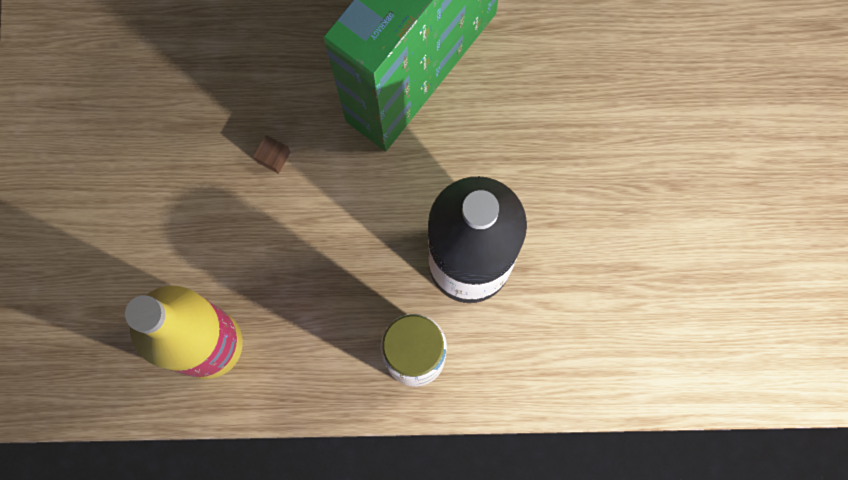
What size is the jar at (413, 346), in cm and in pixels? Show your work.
Real size ≈ 7.2 cm
Edge pixels: (413, 314), (413, 385)
Size in the image = 385 - 314 = 71 px
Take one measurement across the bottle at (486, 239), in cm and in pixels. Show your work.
Real size ≈ 8.5 cm
Edge pixels: (428, 239), (524, 239)
Size in the image = 524 - 428 = 96 px
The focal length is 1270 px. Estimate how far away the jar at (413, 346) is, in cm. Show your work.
Distance from the camera = focal length * real size / size in the image = 1270 * 7.2 / 71 = 128.8 cm
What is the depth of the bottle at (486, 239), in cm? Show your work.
Distance from the camera = focal length * real size / size in the image = 1270 * 8.5 / 96 = 112.4 cm
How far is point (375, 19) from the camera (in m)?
1.099
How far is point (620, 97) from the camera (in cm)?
138.6
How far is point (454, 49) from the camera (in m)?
1.329
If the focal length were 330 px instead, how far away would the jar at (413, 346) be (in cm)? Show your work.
Distance from the camera = focal length * real size / size in the image = 330 * 7.2 / 71 = 33.5 cm
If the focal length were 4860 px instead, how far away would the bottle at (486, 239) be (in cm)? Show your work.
Distance from the camera = focal length * real size / size in the image = 4860 * 8.5 / 96 = 430.3 cm
